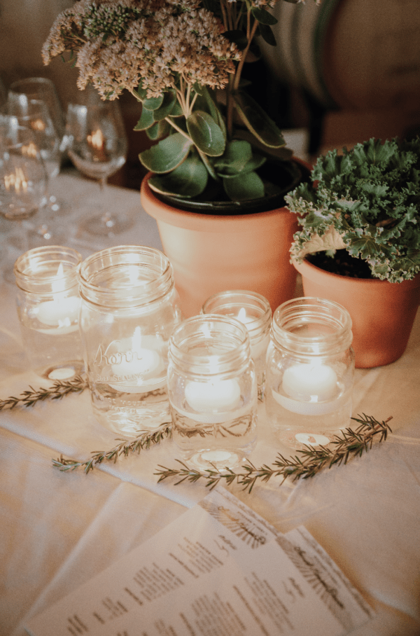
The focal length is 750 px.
<question>Between the terracotta flower pot at (225, 251) and the rosemary garland at (295, 464), which is at greater depth?</question>
<answer>the terracotta flower pot</answer>
<question>With the gripper opened to 100 millimeters, will the glass mason jar at (128, 335) fit between the fingers? (Y/N)</question>
<answer>Y</answer>
<question>In the real world, how long is the rosemary garland at (295, 464)?</question>
<answer>200 millimeters</answer>
<question>what is distance between the rosemary garland at (295, 464) and the terracotta flower pot at (225, 251)</question>
<answer>219 millimeters</answer>
<question>Depth estimate for the glass mason jar at (128, 335), please.</question>
<answer>686 millimeters</answer>
